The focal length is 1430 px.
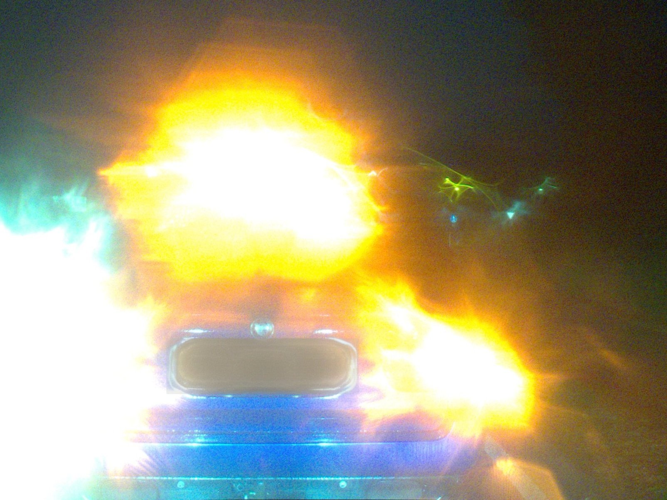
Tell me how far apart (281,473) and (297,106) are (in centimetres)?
134

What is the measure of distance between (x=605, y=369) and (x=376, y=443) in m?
9.09

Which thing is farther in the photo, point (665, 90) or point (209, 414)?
point (665, 90)

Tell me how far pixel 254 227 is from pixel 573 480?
3.84 meters

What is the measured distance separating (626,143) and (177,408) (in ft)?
111

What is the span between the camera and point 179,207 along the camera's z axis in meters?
5.31

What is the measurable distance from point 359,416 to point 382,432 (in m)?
0.11

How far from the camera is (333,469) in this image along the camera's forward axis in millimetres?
5209

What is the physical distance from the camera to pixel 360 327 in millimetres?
5281

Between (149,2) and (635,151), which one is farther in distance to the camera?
(635,151)

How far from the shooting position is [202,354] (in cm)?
524

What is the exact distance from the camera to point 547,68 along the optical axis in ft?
159

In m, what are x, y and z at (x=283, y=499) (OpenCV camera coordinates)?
(-0.19, 0.91, 5.24)

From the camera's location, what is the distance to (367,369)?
206 inches

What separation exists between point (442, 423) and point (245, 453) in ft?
2.42

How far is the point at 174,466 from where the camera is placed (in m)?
5.21

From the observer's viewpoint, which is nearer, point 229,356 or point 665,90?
point 229,356

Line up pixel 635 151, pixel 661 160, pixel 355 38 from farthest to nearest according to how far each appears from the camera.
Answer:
pixel 635 151 → pixel 661 160 → pixel 355 38

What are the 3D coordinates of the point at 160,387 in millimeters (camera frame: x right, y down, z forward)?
(-634, 500, 5232)

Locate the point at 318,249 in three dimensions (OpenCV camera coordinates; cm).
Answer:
(-6, 0, 532)

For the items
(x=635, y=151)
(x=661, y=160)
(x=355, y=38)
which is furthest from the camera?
(x=635, y=151)

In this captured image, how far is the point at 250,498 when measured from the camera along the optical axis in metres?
5.22

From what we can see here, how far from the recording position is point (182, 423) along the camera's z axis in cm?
522
